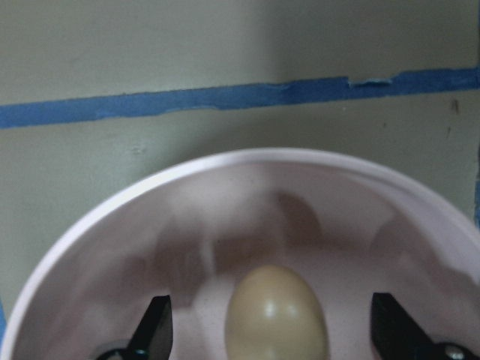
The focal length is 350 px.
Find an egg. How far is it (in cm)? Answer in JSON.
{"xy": [277, 307], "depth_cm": 15.2}
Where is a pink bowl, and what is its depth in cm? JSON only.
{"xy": [225, 160], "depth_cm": 14.8}
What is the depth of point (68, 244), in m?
0.15
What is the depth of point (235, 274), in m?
0.16
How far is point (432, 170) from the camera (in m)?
0.16
